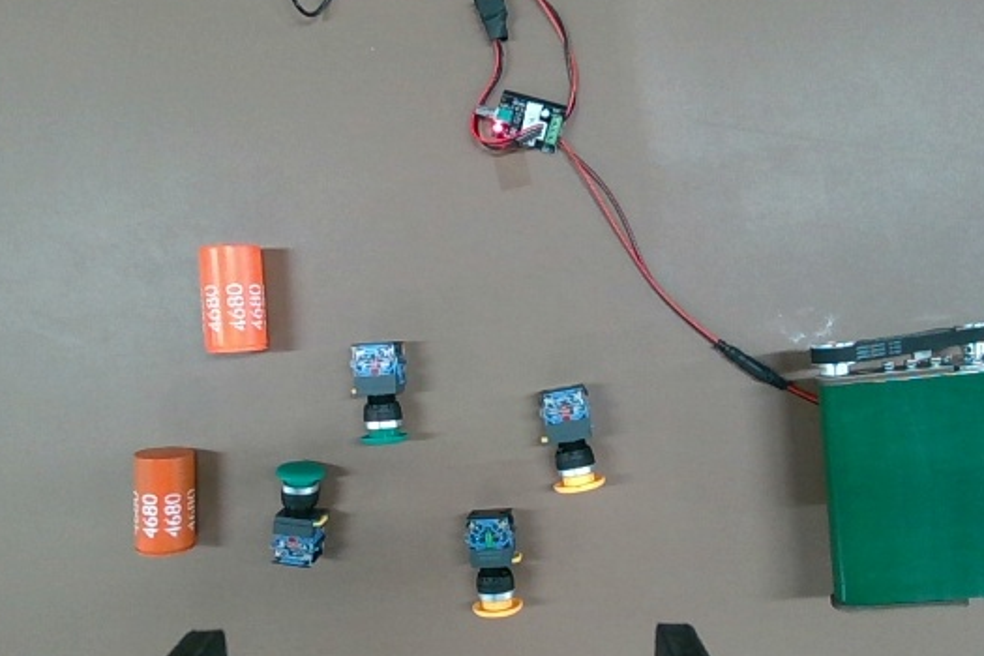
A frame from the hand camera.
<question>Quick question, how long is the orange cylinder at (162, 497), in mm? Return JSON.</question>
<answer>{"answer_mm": 83}</answer>
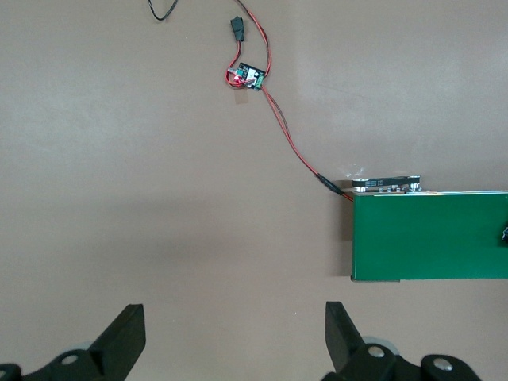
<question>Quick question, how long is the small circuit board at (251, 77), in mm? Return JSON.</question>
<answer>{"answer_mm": 50}</answer>
